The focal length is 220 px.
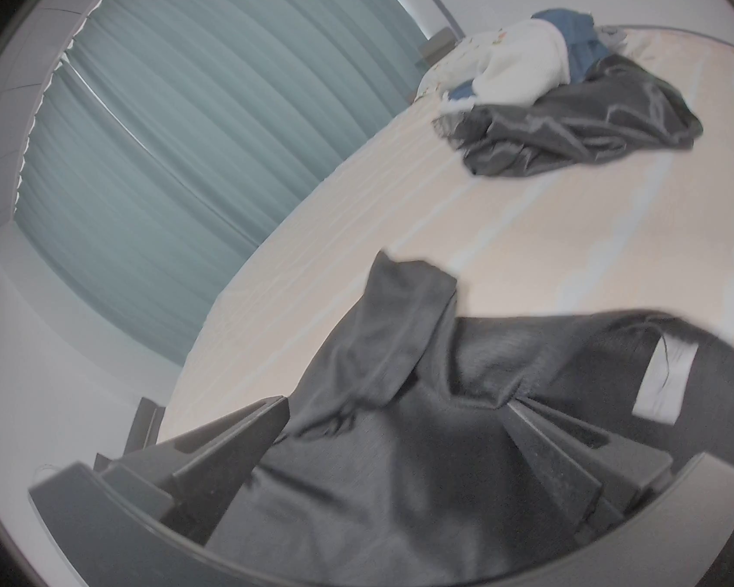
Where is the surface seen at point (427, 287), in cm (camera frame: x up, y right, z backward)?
(0.4, 3.8, -13.9)

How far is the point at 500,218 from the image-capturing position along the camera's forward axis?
151 mm

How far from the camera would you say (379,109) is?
3.674 ft

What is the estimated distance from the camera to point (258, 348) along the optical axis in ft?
1.099

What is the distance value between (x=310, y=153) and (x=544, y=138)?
1363mm

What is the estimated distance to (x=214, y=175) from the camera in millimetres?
1139

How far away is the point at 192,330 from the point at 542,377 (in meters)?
2.360

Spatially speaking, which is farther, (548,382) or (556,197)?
(556,197)

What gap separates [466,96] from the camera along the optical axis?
0.198m

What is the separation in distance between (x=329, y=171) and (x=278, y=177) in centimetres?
31.7

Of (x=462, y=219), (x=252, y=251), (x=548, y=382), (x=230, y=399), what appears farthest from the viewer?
(x=252, y=251)

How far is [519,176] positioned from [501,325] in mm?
146

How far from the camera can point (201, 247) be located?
1359mm

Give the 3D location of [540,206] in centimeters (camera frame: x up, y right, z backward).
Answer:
(6.3, 12.6, -12.9)

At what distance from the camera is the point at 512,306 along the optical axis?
0.110 m

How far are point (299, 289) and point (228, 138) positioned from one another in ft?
4.380

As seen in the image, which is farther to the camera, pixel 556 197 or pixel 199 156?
pixel 199 156

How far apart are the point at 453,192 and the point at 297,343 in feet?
0.786

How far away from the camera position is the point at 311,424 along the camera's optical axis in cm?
14.4

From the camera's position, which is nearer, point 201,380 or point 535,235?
point 535,235

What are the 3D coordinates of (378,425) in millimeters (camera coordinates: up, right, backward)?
(-75, 6, -117)

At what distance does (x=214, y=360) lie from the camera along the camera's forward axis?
0.527m

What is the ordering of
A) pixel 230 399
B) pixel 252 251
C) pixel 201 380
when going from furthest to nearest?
pixel 252 251 → pixel 201 380 → pixel 230 399
